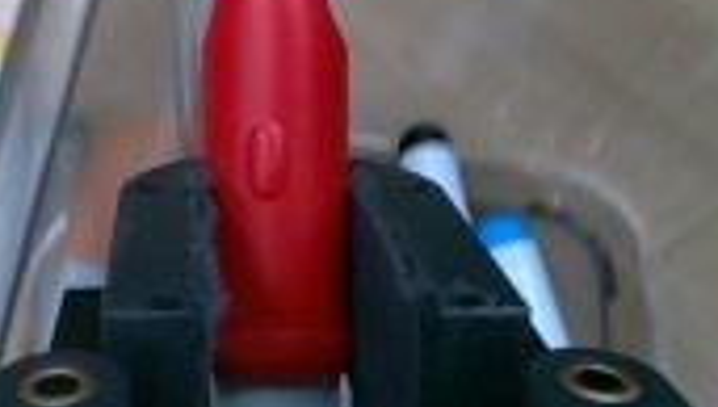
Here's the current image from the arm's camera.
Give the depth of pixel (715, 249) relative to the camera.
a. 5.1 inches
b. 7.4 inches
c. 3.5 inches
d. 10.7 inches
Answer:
d.
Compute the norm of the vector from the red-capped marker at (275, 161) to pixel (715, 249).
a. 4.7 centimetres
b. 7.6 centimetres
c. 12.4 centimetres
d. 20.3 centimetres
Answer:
d.
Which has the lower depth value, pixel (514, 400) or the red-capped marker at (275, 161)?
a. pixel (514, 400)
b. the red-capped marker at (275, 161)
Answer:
a.
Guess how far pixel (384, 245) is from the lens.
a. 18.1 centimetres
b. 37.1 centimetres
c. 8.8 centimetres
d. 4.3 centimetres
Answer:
c.
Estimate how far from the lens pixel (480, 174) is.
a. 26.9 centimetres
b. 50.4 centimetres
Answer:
a.
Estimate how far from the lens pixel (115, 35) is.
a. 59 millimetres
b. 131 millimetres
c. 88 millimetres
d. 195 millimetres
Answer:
b.
